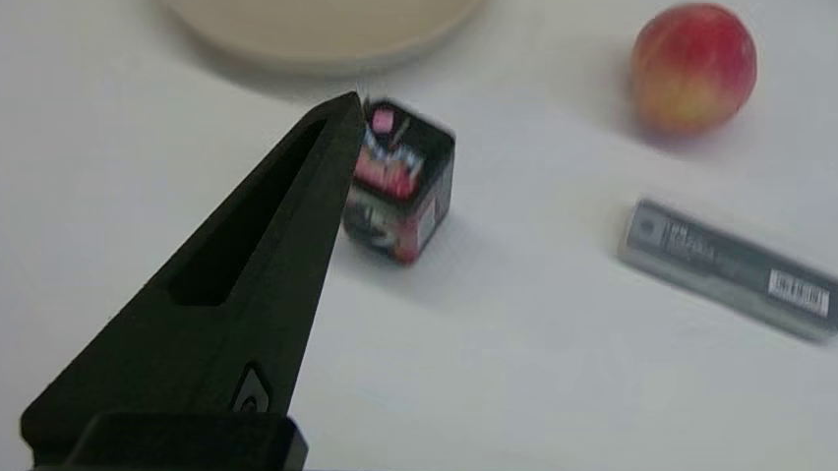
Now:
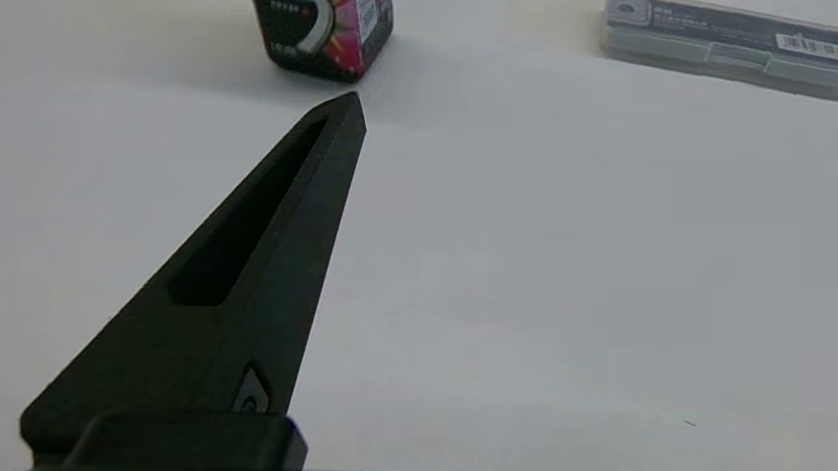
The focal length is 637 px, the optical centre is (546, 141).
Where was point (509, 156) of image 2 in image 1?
[517, 361]
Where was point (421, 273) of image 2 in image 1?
[429, 466]
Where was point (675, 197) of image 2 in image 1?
[639, 425]
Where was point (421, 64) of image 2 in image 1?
[466, 249]
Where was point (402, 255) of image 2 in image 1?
[419, 446]
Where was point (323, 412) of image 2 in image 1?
out of view
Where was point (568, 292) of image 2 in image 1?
out of view
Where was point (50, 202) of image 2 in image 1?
hidden
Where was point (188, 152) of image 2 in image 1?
hidden
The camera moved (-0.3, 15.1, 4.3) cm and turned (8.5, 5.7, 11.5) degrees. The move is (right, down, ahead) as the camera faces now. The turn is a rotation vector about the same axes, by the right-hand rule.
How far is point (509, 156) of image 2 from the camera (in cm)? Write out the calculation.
Match in image 1: (517, 361)
Lens distortion: small
With the camera's turn undone = (517, 361) rotated by (-8.5, -5.7, -11.5) degrees = (507, 483)
Shift in y = 483 - 156 = 327 px
Pixels from centre = 483 - 141 = 342 px
Depth = (focal length × move down - pixels from centre × move ahead) / shift = (637 × 15.1 - 342 × 4.3) / 327 = (9618.7 - 1470.6) / 327 = 8148.1 / 327 = 24.9 cm
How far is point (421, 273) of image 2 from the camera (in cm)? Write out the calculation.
Match in image 1: (429, 466)
Lens distortion: small
With the camera's turn undone = (429, 466) rotated by (-8.5, -5.7, -11.5) degrees = (434, 630)
Shift in y = 630 - 273 = 357 px
Pixels from centre = 630 - 141 = 489 px
Depth = (focal length × move down - pixels from centre × move ahead) / shift = (637 × 15.1 - 489 × 4.3) / 357 = (9618.7 - 2102.7) / 357 = 7516 / 357 = 21.1 cm
